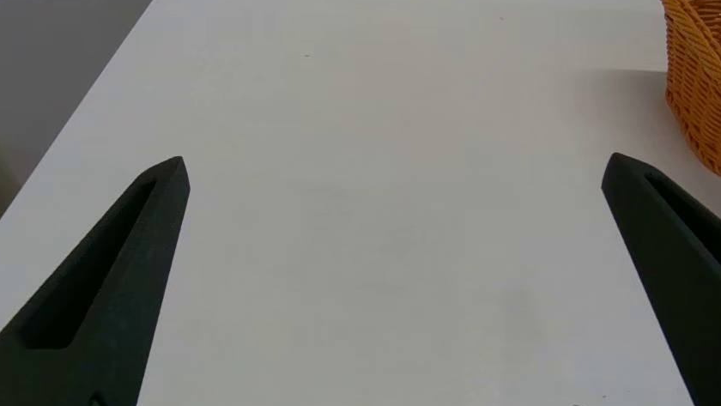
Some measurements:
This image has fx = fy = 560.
Operator: From this vantage point, how far off is the spot at 297,231?
Robot: ~35.7 cm
Operator: Depth reading at the spot at 249,370?
Robot: ~28.9 cm
Operator: What's the range from the camera to the spot at 375,104?
Robot: ~45.8 cm
